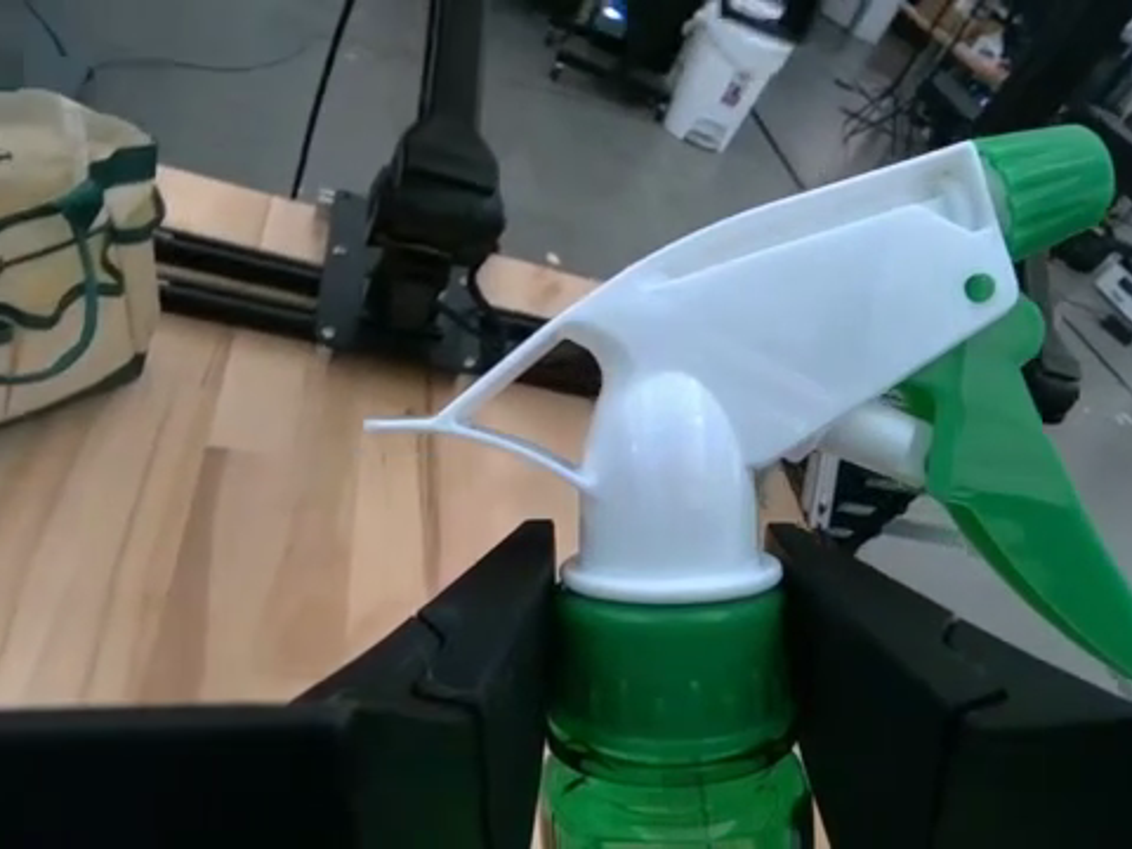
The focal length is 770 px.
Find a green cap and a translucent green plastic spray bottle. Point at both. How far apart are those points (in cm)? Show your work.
Green cap: at (1048, 163), depth ≈ 10.5 cm
Translucent green plastic spray bottle: at (828, 303), depth ≈ 8.9 cm
Offset across the image ≈ 4.2 cm
Depth offset = 10.5 - 8.9 = 1.6 cm
Total distance = sqrt(offset across the image^2 + depth offset^2) = sqrt(4.2^2 + 1.6^2) = 4.5 cm
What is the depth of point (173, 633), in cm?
39.0
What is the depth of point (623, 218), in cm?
298.7
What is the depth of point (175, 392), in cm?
49.4
